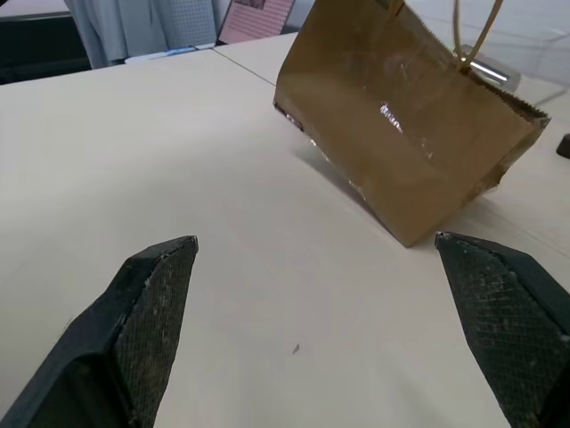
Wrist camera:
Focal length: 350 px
Q: When you look at this photo, can you tell me which of the two, the point at x=541, y=340 or the point at x=405, y=46, is positioned farther away from the camera that took it? Answer in a sentence.
A: Of the two, the point at x=541, y=340 and the point at x=405, y=46, the farther is the point at x=405, y=46.
Q: which is deeper the point at x=126, y=394 or the bag located at x=402, y=134
Answer in a sentence.
A: Between the bag located at x=402, y=134 and the point at x=126, y=394, the one that lies farther from the camera is the bag located at x=402, y=134.
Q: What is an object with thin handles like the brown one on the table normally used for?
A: It is normally used for carrying things such as shopping or gifts.
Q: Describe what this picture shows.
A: A brown paper bag with thin handles lies tilted on a pale tabletop, seen between two dark, textured gripper fingers.
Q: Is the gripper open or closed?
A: It is open.
